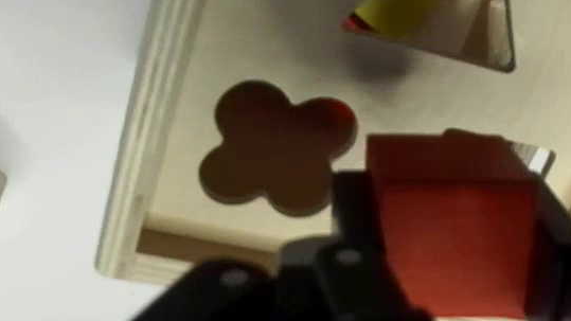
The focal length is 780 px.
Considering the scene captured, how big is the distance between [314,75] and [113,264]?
73mm

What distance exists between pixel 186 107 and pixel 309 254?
0.074 m

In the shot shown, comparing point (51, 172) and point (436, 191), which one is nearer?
point (436, 191)

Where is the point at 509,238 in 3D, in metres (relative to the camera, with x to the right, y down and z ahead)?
(0.042, 0.015, 0.147)

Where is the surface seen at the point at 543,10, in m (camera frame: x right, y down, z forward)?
(0.065, -0.038, 0.193)

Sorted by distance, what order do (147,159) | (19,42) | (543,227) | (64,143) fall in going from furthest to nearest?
(64,143)
(19,42)
(147,159)
(543,227)

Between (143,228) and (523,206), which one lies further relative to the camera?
(143,228)

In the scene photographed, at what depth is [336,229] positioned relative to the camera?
0.146 m

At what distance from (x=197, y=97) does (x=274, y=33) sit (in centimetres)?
2.6

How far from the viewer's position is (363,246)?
130 millimetres

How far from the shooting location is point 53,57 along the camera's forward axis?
327 millimetres

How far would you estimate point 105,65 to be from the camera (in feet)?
1.087

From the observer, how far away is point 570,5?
192mm

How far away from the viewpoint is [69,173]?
0.356 metres

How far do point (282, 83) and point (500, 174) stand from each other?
6.7 cm

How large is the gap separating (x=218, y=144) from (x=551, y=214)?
9.1cm

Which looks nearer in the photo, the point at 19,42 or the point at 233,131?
the point at 233,131

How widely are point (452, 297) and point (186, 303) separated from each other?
0.059m

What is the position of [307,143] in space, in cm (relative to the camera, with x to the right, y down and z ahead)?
(0.6, -0.5, 20.9)

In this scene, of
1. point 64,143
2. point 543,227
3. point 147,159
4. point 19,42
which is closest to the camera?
point 543,227

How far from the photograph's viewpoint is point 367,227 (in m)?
0.141

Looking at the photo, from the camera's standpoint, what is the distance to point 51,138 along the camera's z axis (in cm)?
34.6

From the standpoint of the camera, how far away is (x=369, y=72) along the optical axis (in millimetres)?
198
